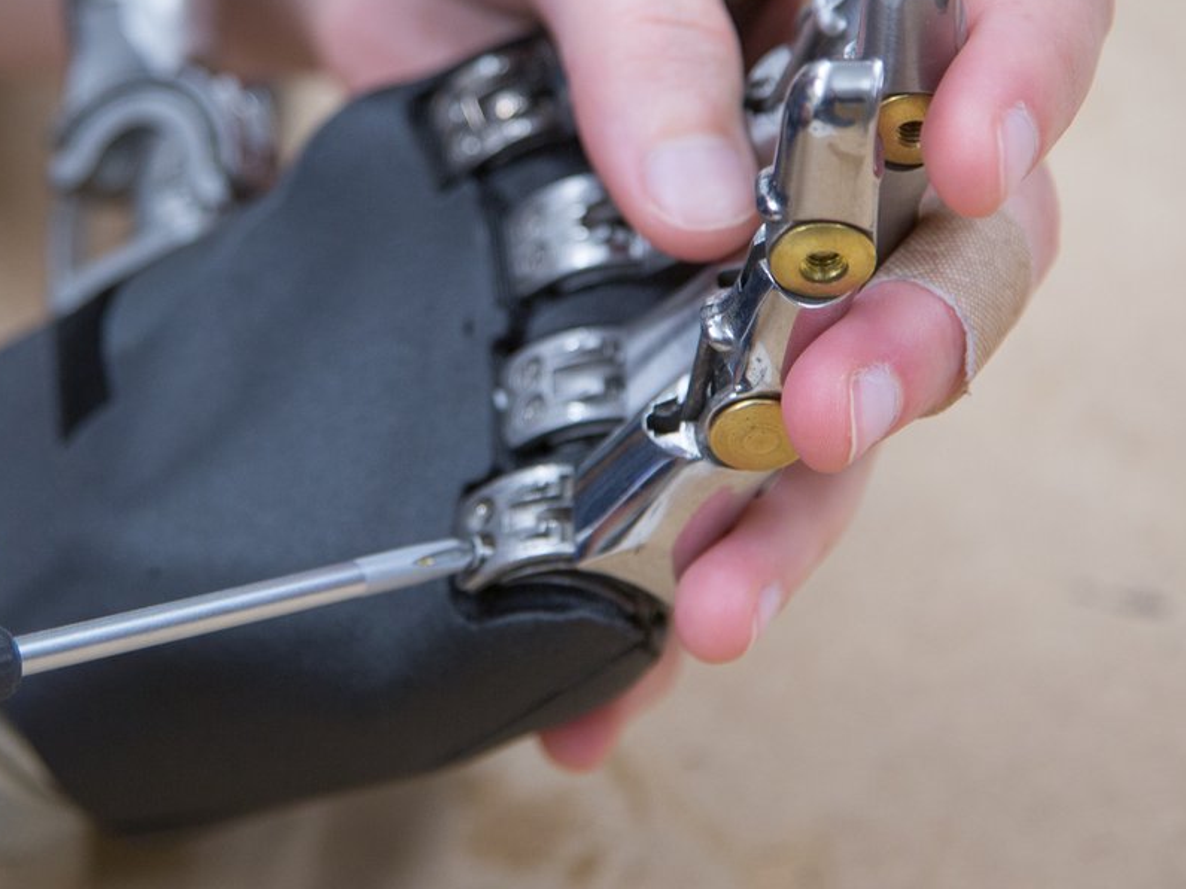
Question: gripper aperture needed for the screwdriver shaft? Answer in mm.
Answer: Around 4 millimetres across.

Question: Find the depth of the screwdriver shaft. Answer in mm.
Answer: Looks like 306 millimetres.

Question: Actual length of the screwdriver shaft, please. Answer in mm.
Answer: Looks like 51 millimetres.

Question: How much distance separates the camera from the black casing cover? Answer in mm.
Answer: 326 millimetres, roughly.

